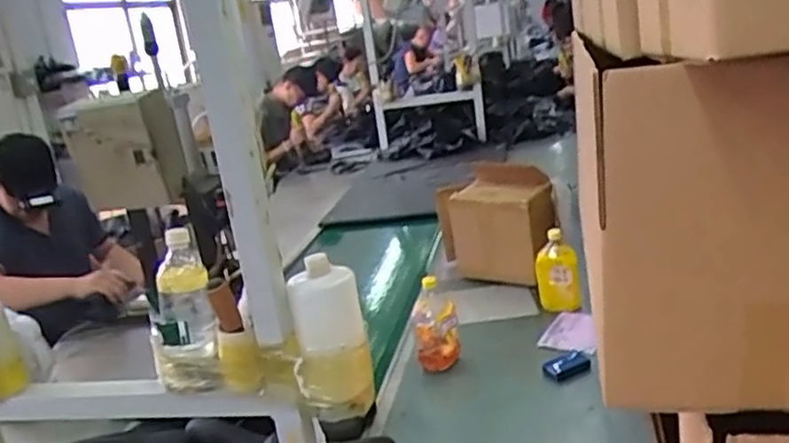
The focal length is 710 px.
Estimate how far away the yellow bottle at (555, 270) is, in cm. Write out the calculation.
Endpoints: (552, 228), (561, 312)
Physical size ≈ 20.6 cm
Size in the image = √((561 - 552)² + (312 - 228)²) = 84 px
Distance from the camera = focal length · physical size / size in the image = 710 · 20.6 / 84 = 174.1 cm
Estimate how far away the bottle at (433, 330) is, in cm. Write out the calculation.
Endpoints: (428, 275), (442, 371)
Physical size ≈ 21.3 cm
Size in the image = √((442 - 428)² + (371 - 275)²) = 97 px
Distance from the camera = focal length · physical size / size in the image = 710 · 21.3 / 97 = 155.9 cm
